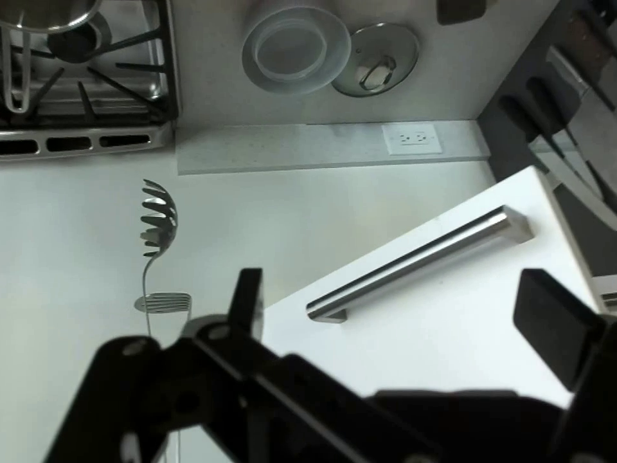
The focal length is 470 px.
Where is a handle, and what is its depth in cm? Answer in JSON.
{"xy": [504, 222], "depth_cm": 28.2}
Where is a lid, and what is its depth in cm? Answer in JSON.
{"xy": [381, 63], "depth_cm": 86.0}
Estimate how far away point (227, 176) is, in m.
0.950
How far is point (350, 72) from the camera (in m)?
0.873
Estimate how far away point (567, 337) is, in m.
0.129
